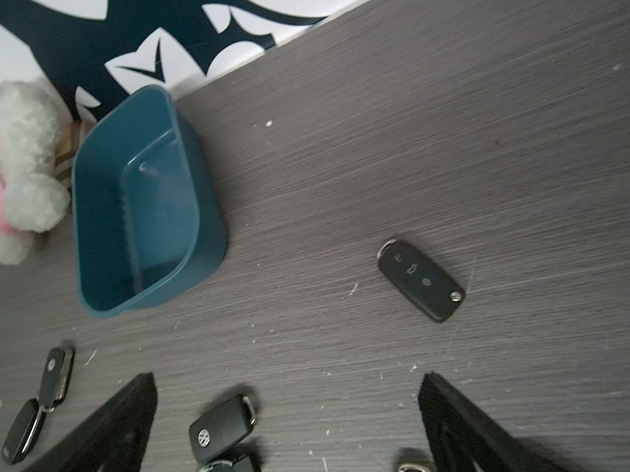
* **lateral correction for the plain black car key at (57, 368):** left
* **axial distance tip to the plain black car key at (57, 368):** 182 millimetres
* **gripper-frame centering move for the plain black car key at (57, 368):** 320 millimetres to the left; 227 millimetres down
